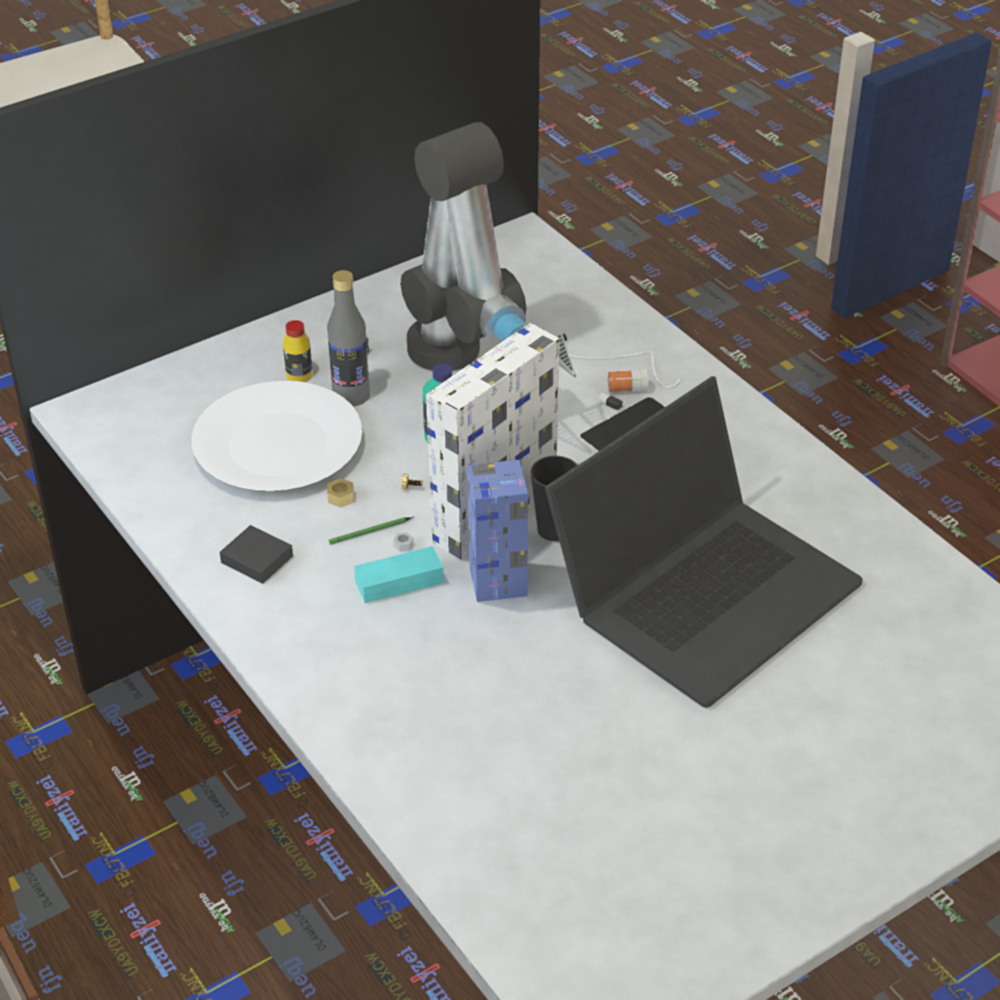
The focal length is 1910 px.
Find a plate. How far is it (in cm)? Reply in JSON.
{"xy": [276, 435], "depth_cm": 296.3}
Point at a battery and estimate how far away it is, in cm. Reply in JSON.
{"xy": [627, 381], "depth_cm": 302.3}
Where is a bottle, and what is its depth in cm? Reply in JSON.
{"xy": [347, 344], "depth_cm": 293.7}
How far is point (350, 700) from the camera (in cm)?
255.9
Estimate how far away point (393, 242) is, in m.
3.272
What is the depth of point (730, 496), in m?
2.810
